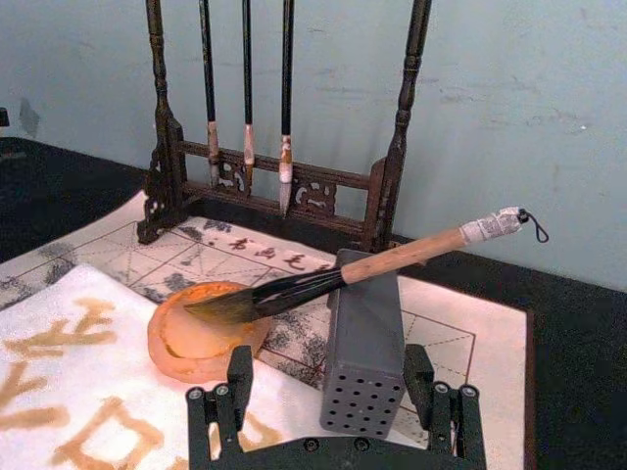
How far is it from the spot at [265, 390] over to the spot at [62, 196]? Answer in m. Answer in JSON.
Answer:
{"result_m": 0.454}
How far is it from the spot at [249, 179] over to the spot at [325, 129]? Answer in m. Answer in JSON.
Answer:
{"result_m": 0.134}
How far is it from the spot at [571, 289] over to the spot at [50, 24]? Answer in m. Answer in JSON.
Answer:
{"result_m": 0.813}
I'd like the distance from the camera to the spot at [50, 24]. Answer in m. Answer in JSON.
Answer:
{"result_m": 0.606}
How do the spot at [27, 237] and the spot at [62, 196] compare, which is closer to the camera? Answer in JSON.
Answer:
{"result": "spot at [27, 237]"}
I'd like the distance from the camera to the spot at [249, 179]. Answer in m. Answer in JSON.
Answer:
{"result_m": 0.390}
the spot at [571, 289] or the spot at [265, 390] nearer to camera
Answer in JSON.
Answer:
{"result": "spot at [265, 390]"}
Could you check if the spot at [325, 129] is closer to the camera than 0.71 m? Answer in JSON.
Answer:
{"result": true}
